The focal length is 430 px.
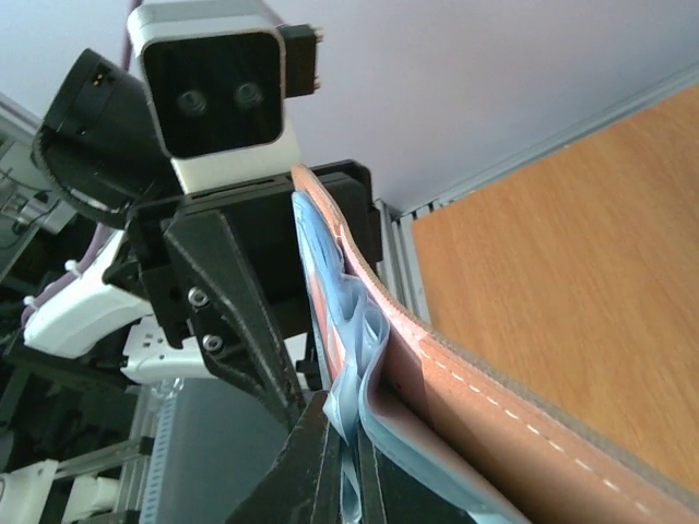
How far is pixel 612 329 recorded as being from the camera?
43.0cm

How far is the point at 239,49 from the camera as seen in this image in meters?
0.133

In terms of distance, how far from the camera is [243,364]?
0.150 m

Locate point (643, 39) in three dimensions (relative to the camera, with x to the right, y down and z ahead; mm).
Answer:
(369, -272, 528)

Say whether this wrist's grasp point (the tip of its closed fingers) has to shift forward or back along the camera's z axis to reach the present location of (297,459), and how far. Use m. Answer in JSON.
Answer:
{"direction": "back", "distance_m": 0.032}

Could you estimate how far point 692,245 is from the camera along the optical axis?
1.389 ft

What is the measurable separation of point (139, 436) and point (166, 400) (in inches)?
3.11

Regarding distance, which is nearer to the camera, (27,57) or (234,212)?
(234,212)

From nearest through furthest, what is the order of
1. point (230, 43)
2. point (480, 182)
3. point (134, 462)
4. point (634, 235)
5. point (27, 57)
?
point (230, 43)
point (634, 235)
point (27, 57)
point (480, 182)
point (134, 462)

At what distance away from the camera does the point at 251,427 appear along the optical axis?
2.098 feet

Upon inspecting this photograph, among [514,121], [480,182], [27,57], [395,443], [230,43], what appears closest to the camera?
[395,443]

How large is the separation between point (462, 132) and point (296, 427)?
61.5 cm

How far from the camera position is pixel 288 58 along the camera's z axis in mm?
147

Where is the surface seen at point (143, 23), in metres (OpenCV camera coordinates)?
(-0.060, -0.070, 0.126)

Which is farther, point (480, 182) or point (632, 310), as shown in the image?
point (480, 182)

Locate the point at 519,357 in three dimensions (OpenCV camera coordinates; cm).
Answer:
(19.0, 10.8, 46.9)

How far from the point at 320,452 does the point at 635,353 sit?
1.461 feet

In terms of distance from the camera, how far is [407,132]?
619 mm

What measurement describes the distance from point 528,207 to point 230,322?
512mm

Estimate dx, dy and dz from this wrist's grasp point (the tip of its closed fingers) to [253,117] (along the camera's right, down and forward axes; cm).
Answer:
(-3.4, -8.5, 5.9)

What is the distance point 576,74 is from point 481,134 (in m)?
0.139

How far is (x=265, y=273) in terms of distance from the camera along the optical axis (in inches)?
6.88

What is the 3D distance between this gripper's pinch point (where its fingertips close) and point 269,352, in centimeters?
3.1

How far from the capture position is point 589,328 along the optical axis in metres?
0.442

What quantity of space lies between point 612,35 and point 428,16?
23.3cm

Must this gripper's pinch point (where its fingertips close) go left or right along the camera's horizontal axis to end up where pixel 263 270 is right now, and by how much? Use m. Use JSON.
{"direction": "left", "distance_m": 0.034}

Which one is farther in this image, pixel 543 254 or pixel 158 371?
pixel 543 254
